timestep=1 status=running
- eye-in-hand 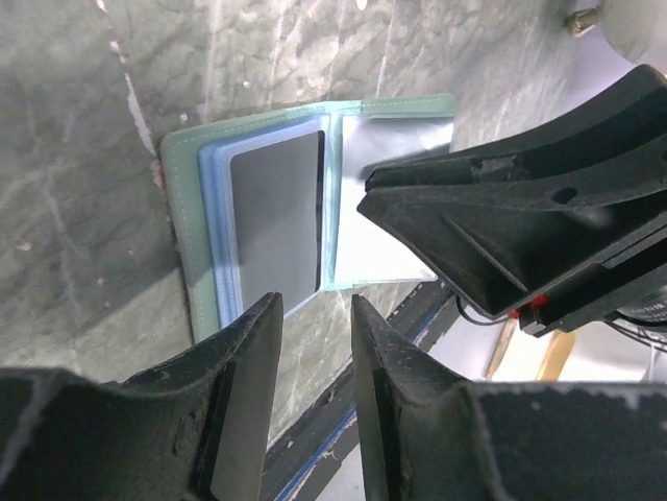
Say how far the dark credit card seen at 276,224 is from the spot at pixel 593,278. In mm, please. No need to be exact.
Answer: 133mm
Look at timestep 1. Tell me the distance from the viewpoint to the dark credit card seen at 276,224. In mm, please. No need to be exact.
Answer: 175mm
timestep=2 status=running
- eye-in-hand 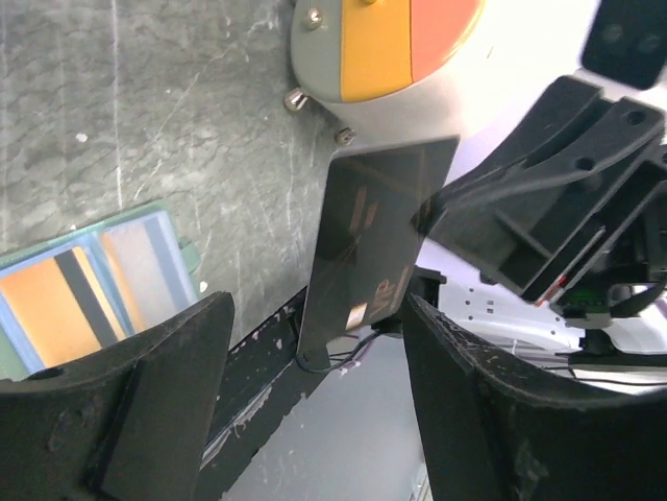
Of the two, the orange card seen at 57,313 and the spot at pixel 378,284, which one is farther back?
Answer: the orange card seen at 57,313
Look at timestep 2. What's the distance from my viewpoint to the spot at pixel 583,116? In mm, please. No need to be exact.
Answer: 189mm
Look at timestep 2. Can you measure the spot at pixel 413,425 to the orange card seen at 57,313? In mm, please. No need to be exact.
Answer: 710mm
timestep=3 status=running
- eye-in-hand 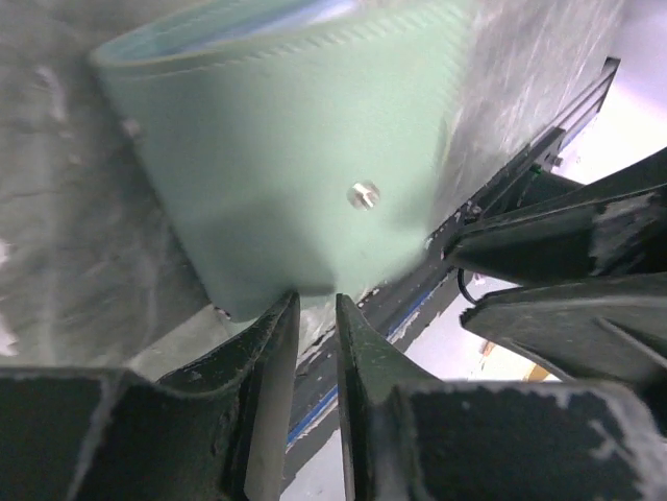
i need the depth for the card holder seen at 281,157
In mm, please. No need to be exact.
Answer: 100mm
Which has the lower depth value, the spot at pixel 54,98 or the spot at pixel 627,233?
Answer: the spot at pixel 54,98
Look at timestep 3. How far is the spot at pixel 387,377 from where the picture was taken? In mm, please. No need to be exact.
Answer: 70mm
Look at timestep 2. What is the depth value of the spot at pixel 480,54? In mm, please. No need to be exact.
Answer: 416mm
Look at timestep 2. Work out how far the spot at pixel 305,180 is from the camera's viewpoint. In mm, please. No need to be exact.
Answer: 543mm
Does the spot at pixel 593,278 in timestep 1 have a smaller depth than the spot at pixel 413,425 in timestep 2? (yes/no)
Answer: yes
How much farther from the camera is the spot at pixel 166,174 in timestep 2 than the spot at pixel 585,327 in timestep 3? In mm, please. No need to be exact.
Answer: 246mm
